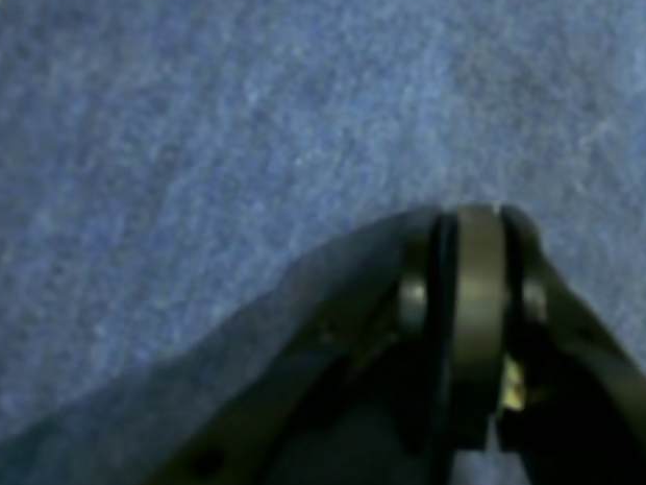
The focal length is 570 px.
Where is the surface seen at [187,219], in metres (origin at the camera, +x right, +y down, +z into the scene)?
(-0.023, -0.004, 0.110)

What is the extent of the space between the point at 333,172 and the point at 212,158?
0.076 ft

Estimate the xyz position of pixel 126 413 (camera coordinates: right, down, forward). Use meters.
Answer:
(-0.031, 0.028, 0.102)

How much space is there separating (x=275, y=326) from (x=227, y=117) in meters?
0.043

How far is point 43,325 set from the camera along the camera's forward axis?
0.104 m

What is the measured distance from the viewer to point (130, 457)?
99 mm

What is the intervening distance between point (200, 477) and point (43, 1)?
0.096 meters

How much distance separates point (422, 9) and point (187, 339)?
8.8cm

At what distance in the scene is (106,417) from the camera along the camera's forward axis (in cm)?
10.2

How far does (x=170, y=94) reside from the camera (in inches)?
4.77

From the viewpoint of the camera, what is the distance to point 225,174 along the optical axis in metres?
0.116

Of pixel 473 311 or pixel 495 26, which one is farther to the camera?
pixel 495 26

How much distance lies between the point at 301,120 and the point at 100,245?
44 millimetres

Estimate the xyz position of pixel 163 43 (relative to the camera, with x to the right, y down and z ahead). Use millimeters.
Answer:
(-29, -38, 124)

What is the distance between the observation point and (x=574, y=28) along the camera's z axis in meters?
0.138

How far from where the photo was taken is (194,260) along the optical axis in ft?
0.357

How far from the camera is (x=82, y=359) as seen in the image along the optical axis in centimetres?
10.4

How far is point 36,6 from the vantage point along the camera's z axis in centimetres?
12.1

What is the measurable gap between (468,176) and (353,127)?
0.028m

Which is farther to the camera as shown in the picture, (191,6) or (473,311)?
(191,6)
